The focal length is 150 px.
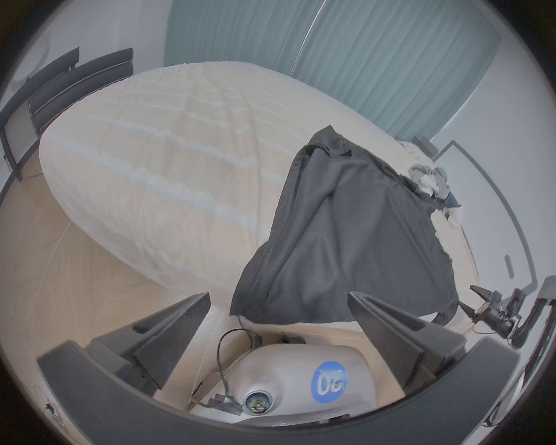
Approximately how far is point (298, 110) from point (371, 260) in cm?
43.2

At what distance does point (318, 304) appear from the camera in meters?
0.134

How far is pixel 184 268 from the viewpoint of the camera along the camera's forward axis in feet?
0.444

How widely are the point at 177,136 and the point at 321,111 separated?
1.748ft

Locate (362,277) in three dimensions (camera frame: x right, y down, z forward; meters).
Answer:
(0.099, 0.064, 0.156)

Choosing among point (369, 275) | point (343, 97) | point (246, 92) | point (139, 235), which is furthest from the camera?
point (343, 97)

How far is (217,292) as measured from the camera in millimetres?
154

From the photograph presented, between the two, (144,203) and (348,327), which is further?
(348,327)

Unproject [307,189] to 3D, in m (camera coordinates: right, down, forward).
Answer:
(0.035, -0.040, 0.175)

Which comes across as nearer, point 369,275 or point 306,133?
point 369,275

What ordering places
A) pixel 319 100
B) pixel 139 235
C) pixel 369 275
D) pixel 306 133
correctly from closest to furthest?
pixel 139 235 → pixel 369 275 → pixel 306 133 → pixel 319 100

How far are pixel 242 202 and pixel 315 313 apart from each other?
0.450 feet

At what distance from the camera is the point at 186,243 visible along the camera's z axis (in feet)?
0.418

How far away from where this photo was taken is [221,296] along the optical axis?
160 mm

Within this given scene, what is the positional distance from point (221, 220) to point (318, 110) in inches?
22.57

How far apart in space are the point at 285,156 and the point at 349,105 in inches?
64.30

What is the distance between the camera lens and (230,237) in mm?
137

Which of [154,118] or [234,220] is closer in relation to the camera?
[234,220]

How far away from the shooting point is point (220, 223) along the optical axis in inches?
5.49

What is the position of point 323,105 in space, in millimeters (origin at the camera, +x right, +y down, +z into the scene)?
(213, -546, 574)

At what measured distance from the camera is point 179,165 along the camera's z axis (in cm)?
15.0

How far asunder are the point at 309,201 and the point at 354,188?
115 millimetres

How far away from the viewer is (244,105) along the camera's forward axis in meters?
0.274
